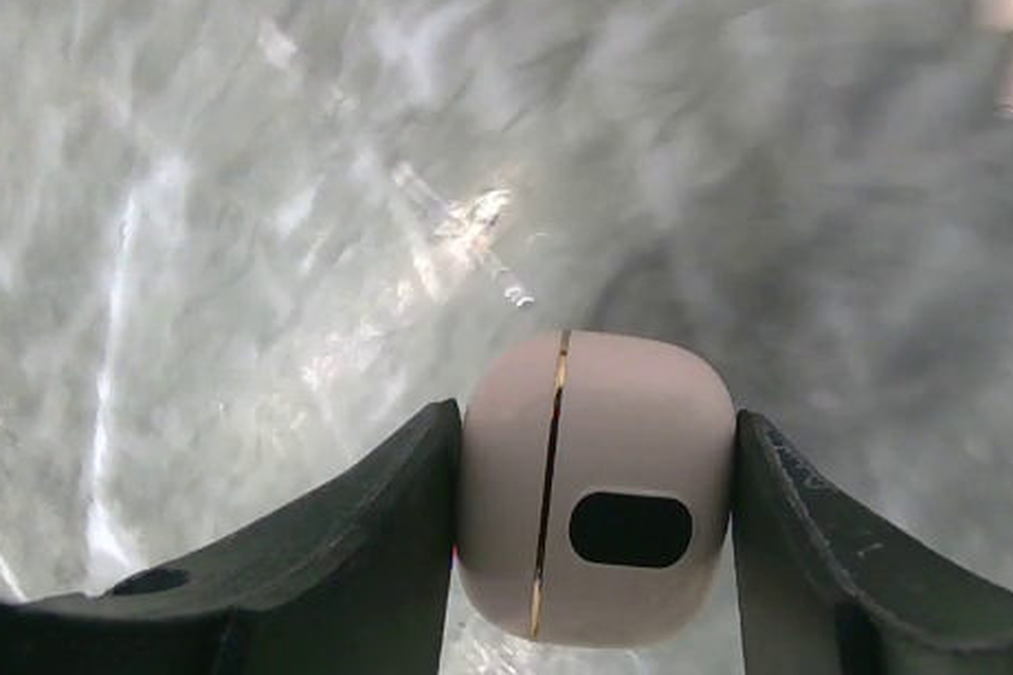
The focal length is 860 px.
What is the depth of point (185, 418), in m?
0.197
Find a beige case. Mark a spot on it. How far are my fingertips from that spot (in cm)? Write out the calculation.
Where the fingertips would meet: pixel (604, 431), depth ≈ 14.9 cm
Beige case: pixel (600, 434), depth ≈ 13.1 cm
Forward = object depth − fingertip depth = 13.1 − 14.9 = -1.8 cm
Right of the fingertips ≈ 0.0 cm
Down from the fingertips ≈ -0.2 cm
Distance = √(forward² + right² + down²) = √((-1.8)² + 0.0² + (-0.2)²) = 1.8 cm
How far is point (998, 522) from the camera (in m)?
0.196
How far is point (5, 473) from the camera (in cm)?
20.0
